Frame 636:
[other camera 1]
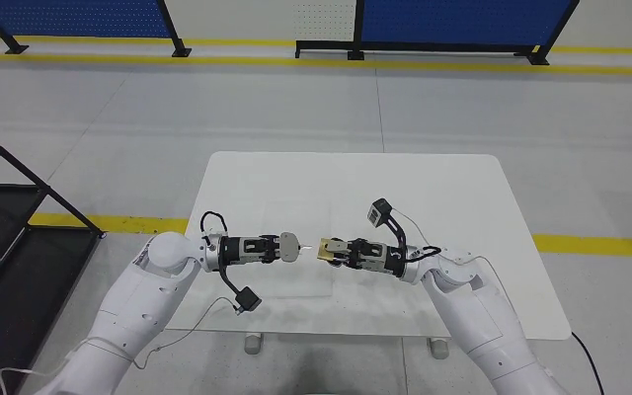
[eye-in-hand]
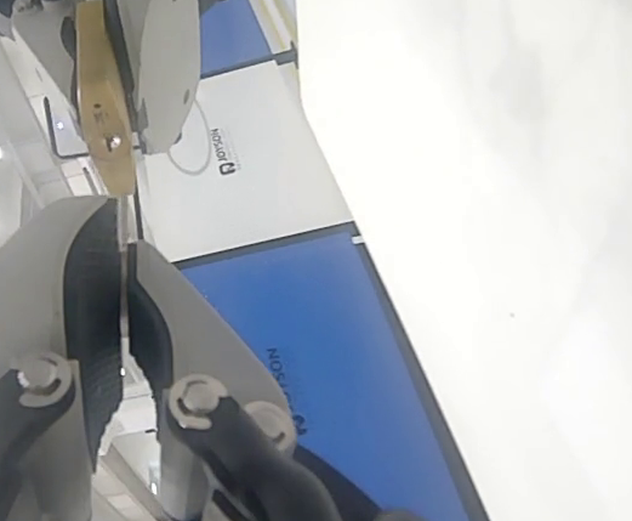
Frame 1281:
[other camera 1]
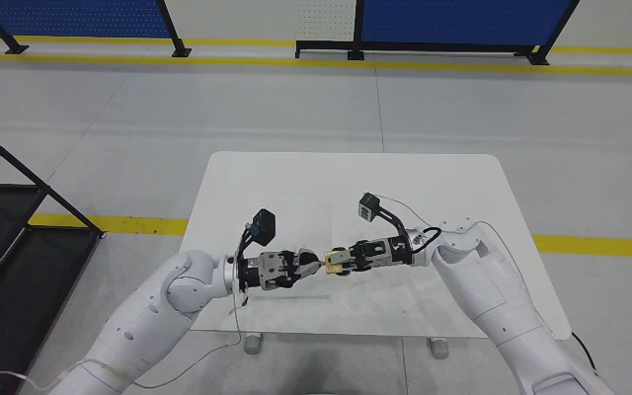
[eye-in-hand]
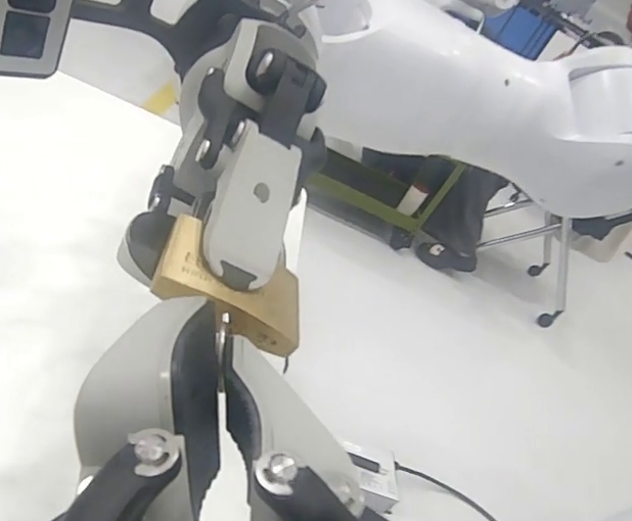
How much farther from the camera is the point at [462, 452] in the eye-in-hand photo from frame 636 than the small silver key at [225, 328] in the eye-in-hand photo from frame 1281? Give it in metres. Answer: 0.425 metres.
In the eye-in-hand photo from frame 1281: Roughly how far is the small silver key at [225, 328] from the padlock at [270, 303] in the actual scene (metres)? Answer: Roughly 0.016 metres.
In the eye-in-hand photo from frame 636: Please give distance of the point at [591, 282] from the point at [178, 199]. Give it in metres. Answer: Roughly 2.824 metres.
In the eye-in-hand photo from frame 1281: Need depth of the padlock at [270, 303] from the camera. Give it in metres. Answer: Roughly 0.143 metres.
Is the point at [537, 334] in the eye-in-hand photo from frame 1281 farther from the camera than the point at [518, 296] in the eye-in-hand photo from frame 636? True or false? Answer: True.
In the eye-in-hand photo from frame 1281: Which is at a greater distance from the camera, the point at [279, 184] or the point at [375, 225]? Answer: The point at [375, 225].
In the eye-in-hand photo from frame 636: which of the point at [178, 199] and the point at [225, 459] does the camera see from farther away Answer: The point at [178, 199].
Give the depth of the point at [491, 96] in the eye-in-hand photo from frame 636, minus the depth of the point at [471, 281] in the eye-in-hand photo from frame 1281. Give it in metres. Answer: -2.072 metres.
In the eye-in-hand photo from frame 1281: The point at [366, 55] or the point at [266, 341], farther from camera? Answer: The point at [366, 55].
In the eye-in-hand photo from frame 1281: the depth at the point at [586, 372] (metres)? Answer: Roughly 2.300 metres.
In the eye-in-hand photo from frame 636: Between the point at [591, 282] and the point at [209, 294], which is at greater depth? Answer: The point at [209, 294].
